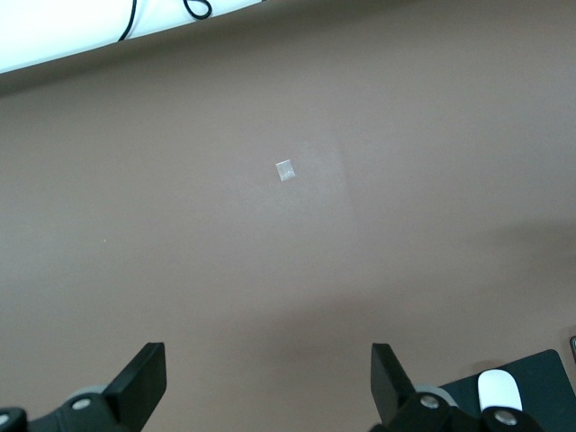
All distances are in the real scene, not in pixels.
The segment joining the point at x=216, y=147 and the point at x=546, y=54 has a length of 54.5cm.
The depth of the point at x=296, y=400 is 56.1cm.
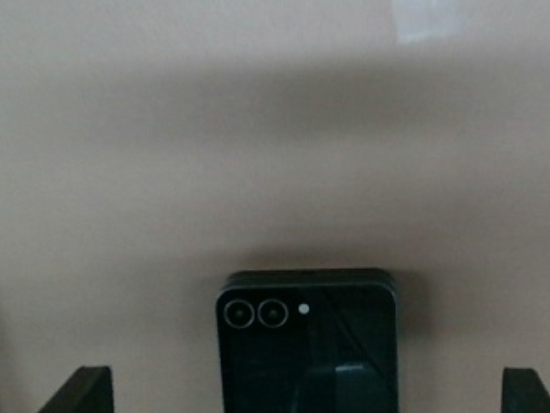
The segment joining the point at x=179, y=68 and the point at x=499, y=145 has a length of 12.8cm.
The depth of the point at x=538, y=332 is 26.9cm.
